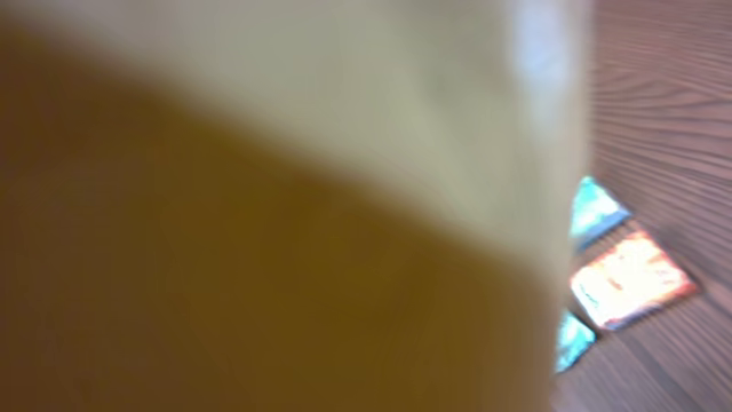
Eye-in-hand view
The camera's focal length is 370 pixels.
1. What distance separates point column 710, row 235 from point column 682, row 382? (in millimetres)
114
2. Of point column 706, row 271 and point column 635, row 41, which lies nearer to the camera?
point column 706, row 271
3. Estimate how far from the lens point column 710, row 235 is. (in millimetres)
286
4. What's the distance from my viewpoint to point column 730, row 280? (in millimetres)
267
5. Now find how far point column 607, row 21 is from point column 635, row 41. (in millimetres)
58
